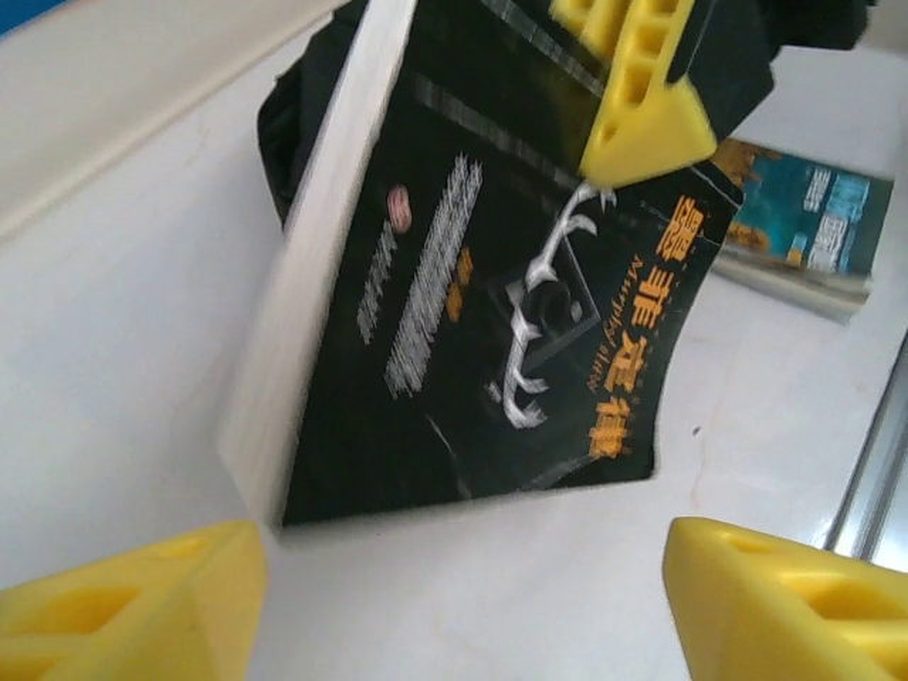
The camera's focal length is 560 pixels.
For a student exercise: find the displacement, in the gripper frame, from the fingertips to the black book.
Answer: 4 millimeters right, 8 millimeters up, 85 millimeters forward
